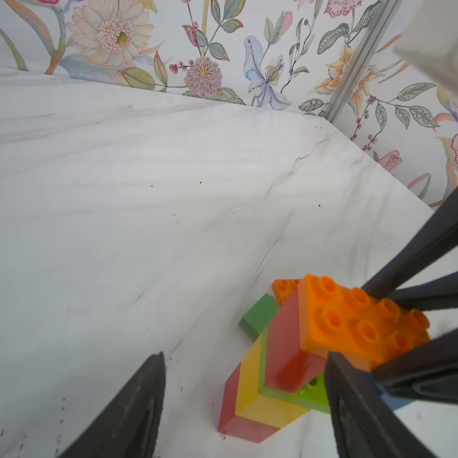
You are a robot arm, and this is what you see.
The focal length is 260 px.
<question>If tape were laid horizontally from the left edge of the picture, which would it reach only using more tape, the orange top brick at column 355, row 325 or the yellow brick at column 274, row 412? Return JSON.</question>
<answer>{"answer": "the orange top brick"}</answer>
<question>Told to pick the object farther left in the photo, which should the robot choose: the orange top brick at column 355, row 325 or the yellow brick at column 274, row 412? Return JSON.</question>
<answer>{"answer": "the yellow brick"}</answer>
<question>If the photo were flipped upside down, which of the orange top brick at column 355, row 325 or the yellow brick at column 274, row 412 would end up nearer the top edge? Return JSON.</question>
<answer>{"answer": "the yellow brick"}</answer>
